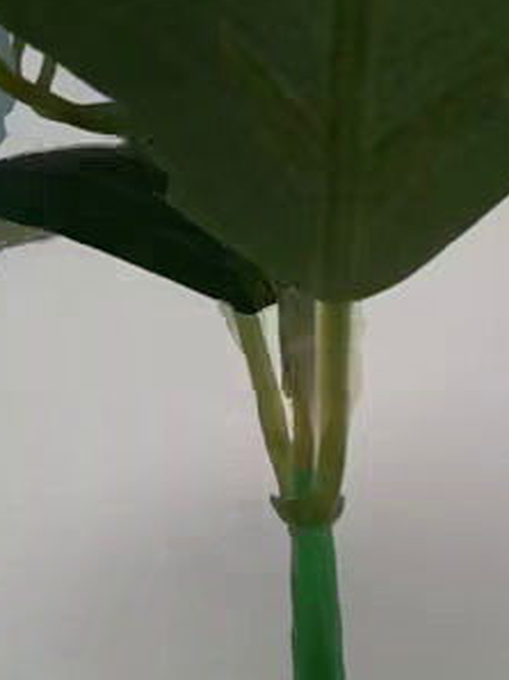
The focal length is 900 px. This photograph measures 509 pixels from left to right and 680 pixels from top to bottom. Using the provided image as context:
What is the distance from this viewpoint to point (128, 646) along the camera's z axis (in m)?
0.346

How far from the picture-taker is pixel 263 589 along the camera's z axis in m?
0.369

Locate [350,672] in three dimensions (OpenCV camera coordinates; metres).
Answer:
(0.041, 0.143, 0.374)

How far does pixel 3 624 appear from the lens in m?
0.333

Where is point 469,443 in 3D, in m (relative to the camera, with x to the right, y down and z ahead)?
(0.103, 0.050, 0.421)

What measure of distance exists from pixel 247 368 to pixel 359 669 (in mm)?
139

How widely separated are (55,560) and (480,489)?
0.648ft

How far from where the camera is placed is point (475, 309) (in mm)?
441

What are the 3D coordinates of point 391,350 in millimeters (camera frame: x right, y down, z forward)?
(65, 5, 419)

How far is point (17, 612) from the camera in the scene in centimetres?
33.6

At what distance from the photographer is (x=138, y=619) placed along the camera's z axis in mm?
350

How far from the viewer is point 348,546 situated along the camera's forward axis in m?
0.387

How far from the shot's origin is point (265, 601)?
369 mm

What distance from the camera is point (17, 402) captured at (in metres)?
0.355
